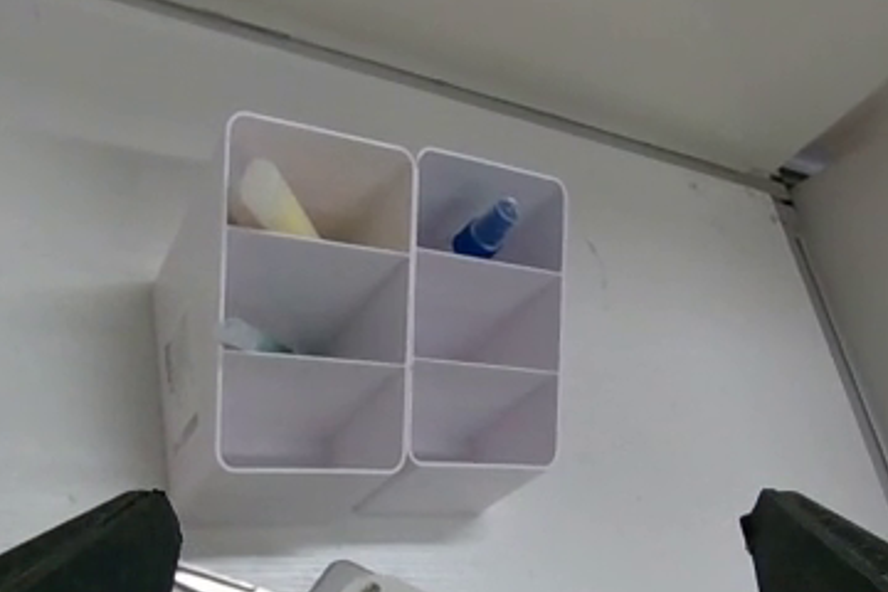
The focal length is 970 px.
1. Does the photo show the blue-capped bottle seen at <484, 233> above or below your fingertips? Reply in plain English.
In the photo, the blue-capped bottle seen at <484, 233> is above the fingertips.
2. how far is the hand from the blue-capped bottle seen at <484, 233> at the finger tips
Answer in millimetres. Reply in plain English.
Measured at the fingertips, my distance to the blue-capped bottle seen at <484, 233> is 376 mm.
